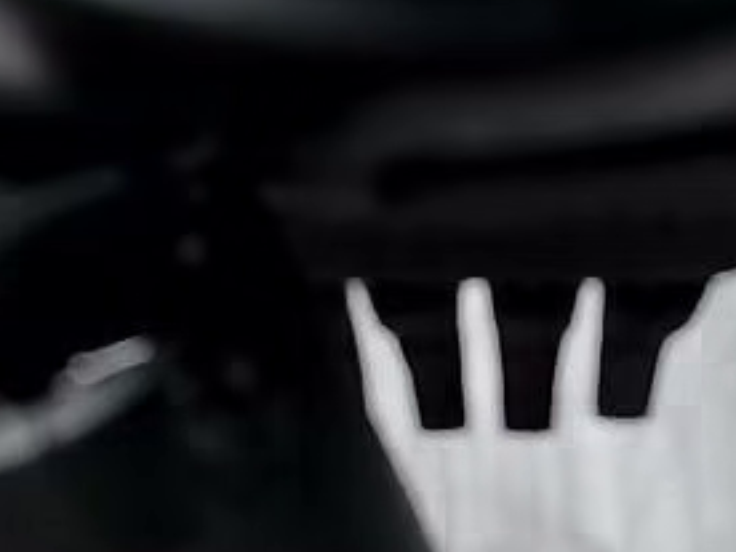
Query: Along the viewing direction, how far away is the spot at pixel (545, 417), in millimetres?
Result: Estimated at 141mm.
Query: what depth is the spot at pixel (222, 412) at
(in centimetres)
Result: It's 6.5cm away.
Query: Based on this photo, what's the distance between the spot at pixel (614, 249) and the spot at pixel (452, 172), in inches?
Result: Around 0.7in.
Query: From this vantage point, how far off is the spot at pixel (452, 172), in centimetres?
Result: About 6.4cm from the camera.
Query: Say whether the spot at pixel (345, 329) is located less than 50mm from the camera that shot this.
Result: No
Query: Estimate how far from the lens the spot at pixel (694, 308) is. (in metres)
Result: 0.119m from the camera.
